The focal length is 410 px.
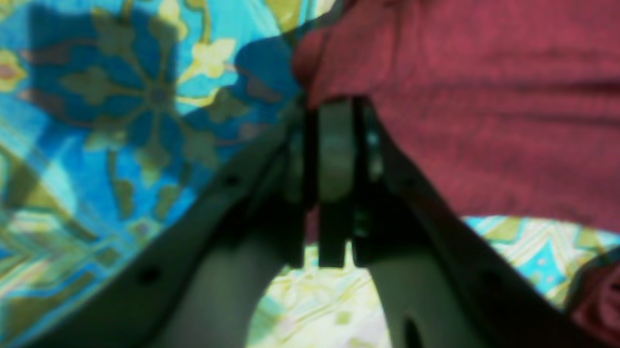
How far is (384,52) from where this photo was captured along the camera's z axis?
133 mm

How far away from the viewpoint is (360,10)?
13.3cm

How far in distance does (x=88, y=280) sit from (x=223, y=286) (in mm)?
114

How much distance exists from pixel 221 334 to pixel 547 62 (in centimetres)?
14.7

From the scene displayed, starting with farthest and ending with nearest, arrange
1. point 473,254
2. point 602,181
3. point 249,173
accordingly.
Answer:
point 602,181
point 249,173
point 473,254

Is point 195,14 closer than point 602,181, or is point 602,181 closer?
point 195,14

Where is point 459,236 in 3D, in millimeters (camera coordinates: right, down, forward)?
(26, 11, 70)

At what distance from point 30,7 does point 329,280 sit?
0.148m

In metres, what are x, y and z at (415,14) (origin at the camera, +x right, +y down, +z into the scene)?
(0.035, -0.054, 0.133)

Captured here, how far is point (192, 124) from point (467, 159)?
106mm

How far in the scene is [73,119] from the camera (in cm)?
14.3

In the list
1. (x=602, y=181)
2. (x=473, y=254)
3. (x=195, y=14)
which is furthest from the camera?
(x=602, y=181)

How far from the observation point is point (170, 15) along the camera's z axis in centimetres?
13.6

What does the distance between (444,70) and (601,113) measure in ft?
0.252

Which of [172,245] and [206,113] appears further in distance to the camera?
[206,113]

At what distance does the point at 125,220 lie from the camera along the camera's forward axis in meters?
0.158

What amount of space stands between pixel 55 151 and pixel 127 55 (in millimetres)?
42

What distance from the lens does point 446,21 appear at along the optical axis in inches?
5.37

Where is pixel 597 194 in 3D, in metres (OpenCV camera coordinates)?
(0.129, 0.009, 0.180)

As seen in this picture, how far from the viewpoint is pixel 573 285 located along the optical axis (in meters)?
0.206

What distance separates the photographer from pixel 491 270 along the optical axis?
6.4 centimetres

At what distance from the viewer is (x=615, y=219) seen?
18.6cm

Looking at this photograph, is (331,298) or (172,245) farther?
(331,298)
